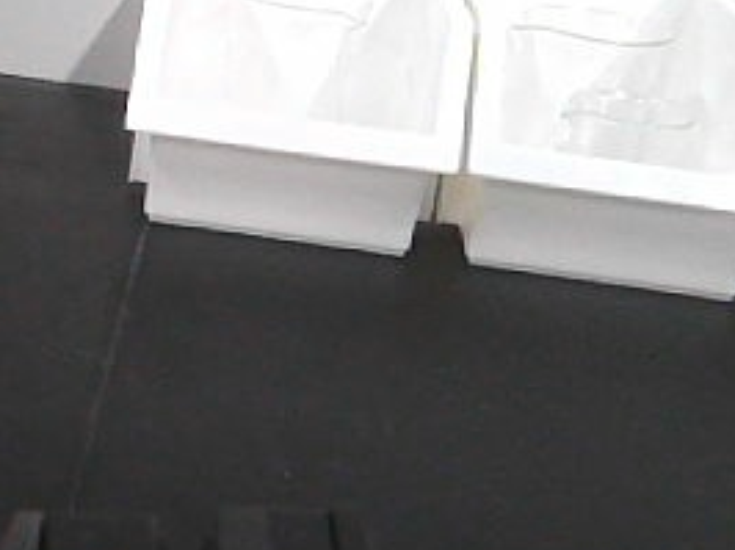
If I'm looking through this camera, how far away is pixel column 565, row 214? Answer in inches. 26 inches
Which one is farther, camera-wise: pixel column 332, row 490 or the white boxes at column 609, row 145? the white boxes at column 609, row 145
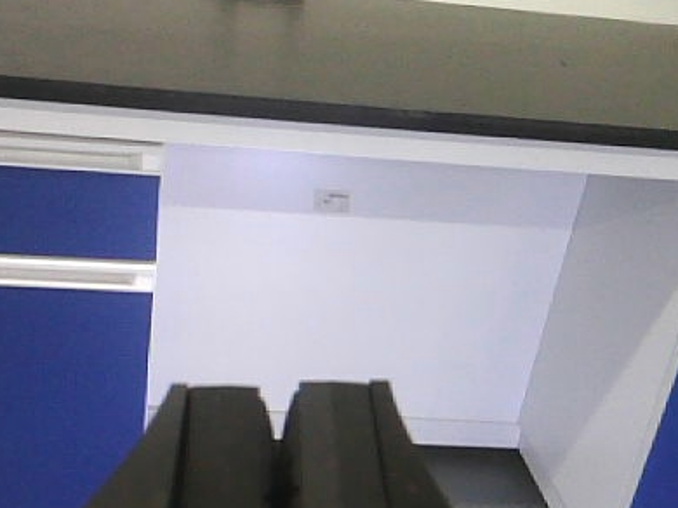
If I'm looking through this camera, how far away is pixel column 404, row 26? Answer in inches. 53 inches
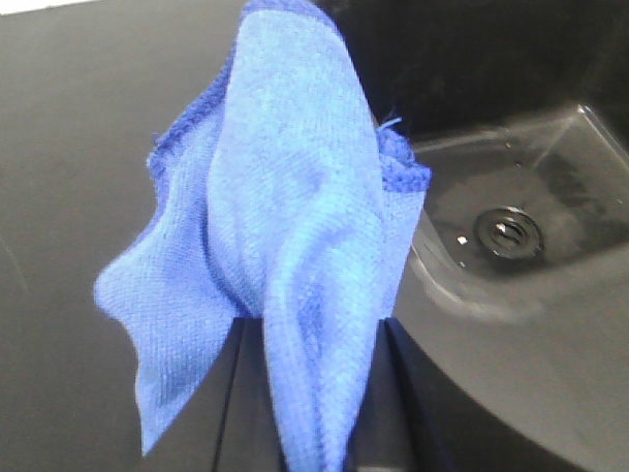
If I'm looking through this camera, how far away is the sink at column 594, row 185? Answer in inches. 29 inches
